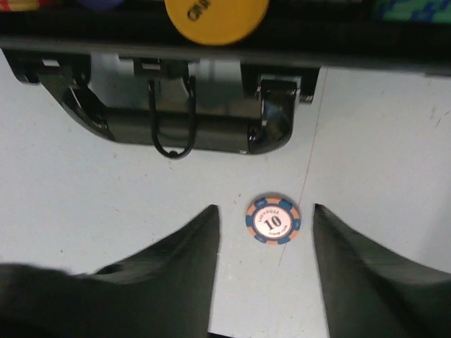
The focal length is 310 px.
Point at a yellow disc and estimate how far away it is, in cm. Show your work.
Pixel: (214, 22)
Edges: (173, 22), (259, 22)
Apparent size = 259 - 173 = 86 px
Actual size ≈ 3.9 cm
Depth = focal length × actual size / apparent size = 310 × 3.9 / 86 = 14.1 cm
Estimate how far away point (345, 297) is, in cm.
8.4
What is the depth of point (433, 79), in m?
0.178
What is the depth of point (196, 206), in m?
0.232
